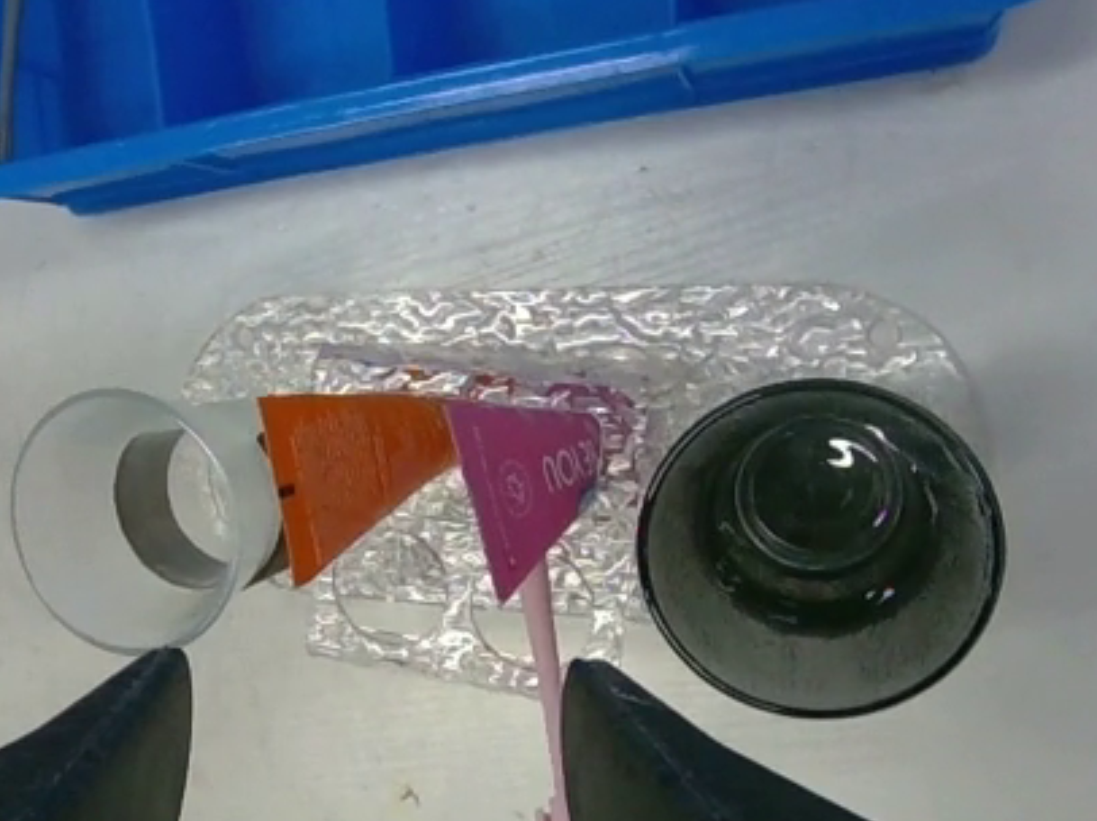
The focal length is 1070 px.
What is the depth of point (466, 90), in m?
0.285
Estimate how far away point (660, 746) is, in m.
0.105
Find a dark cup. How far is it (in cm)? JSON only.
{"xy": [820, 533], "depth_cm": 32.7}
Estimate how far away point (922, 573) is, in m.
0.279
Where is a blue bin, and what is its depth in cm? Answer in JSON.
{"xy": [214, 41], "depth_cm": 38.7}
